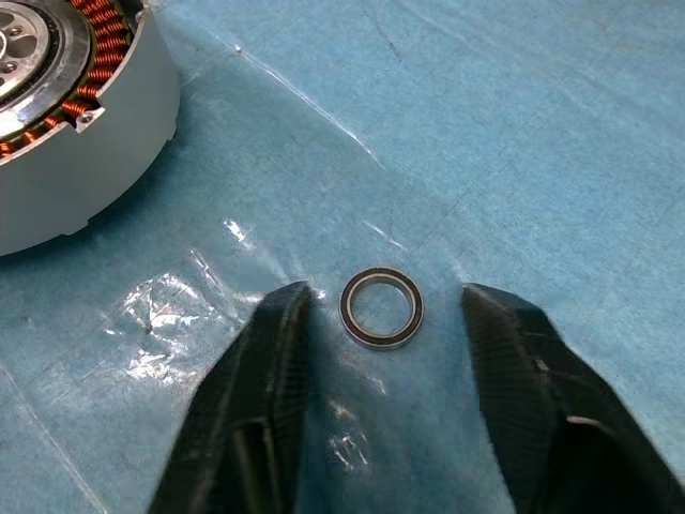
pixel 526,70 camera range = 13.8 centimetres
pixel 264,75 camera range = 13.7 centimetres
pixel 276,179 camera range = 12.0 centimetres
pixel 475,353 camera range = 9.7 centimetres
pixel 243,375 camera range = 7.6 centimetres
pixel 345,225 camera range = 11.4 centimetres
